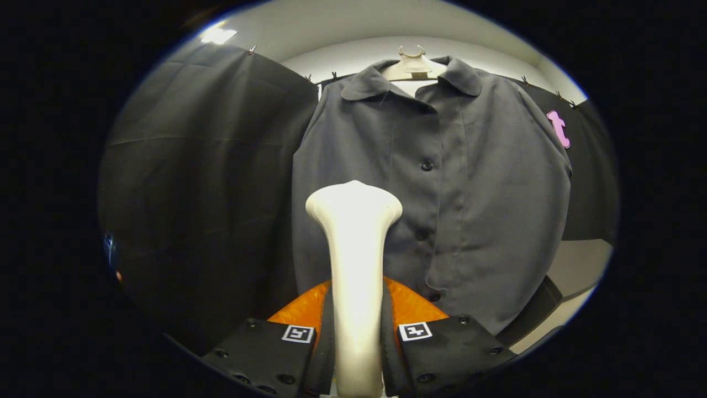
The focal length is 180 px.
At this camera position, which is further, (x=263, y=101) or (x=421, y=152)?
(x=263, y=101)

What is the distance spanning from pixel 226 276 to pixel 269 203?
0.426m

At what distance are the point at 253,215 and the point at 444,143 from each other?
0.737 meters

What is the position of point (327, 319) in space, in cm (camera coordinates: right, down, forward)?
(-1.7, 7.1, 7.9)

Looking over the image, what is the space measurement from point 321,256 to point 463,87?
1.203 feet

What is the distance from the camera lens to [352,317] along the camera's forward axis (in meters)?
0.089

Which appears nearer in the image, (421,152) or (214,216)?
(421,152)

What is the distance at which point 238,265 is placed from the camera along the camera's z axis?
594 millimetres

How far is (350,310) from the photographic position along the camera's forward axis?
93 mm

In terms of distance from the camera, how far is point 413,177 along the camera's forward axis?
0.216 m

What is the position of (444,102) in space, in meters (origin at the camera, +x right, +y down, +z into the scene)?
(0.128, -0.177, 0.205)

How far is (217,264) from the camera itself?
0.506 metres

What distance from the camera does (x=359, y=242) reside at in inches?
5.00

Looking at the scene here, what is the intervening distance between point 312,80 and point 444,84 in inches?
56.82

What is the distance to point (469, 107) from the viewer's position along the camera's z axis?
0.619ft

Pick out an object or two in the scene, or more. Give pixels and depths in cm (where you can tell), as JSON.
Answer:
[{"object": "white garment steamer", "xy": [355, 260], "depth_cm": 12.0}, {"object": "grey buttoned shirt", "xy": [442, 193], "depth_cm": 20.2}, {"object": "pale hanger", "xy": [413, 66]}]

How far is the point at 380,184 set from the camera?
0.774ft

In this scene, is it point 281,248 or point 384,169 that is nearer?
point 384,169
